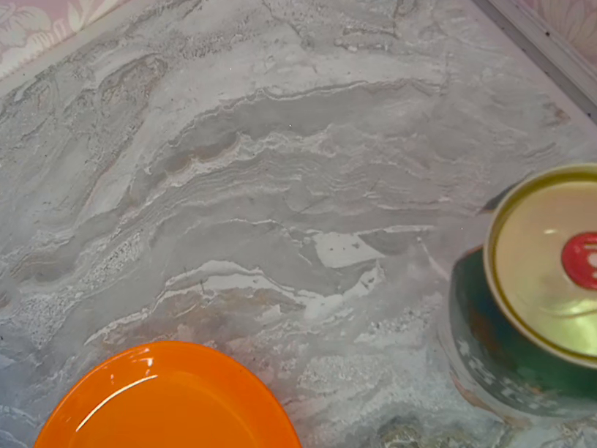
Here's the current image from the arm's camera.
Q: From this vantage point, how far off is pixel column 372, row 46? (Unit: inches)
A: 12.8 in
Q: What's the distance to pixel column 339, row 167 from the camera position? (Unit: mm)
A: 297 mm
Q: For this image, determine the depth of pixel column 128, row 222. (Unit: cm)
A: 30.6 cm
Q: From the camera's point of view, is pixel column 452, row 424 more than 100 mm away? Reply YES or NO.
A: YES
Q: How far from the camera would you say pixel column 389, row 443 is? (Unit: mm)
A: 238 mm
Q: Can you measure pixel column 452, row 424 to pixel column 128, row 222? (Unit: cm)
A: 21.2 cm
